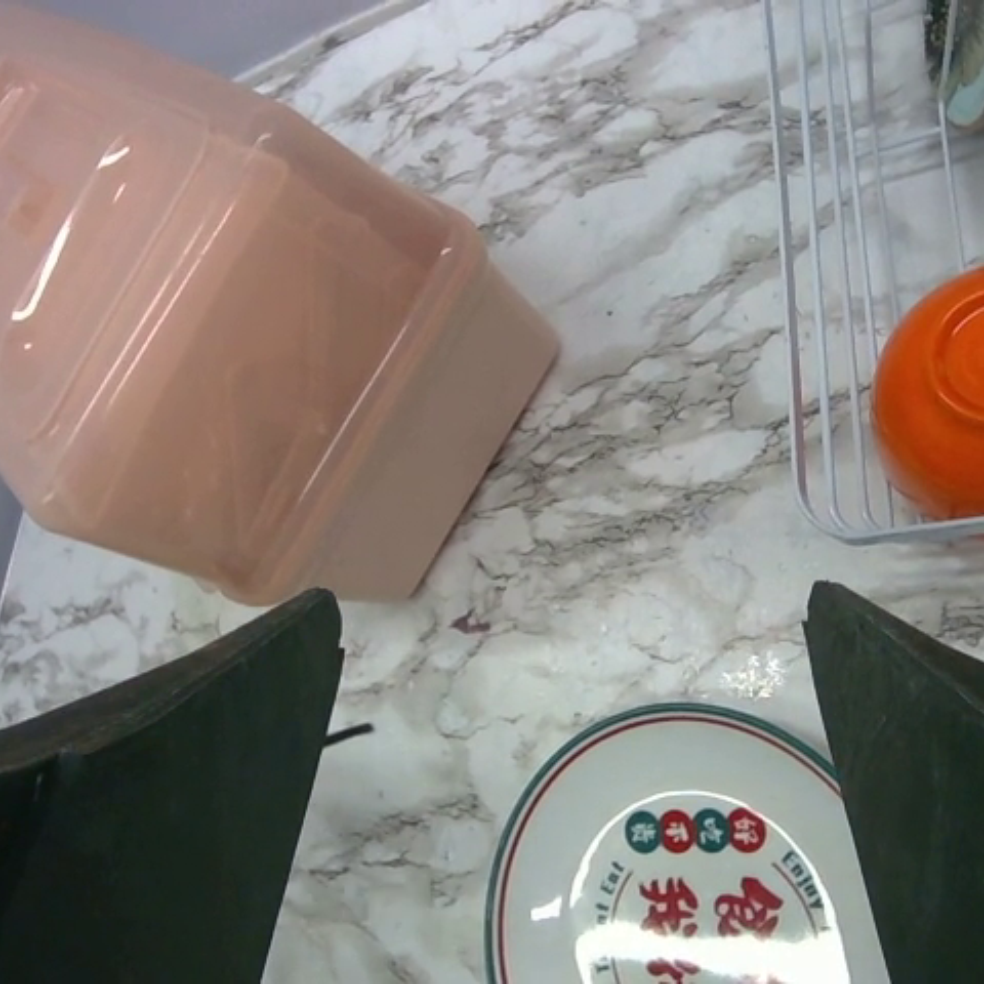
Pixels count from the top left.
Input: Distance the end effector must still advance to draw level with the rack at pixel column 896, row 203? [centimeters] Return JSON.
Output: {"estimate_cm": 28.5}
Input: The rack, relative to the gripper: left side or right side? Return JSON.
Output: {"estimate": "right"}
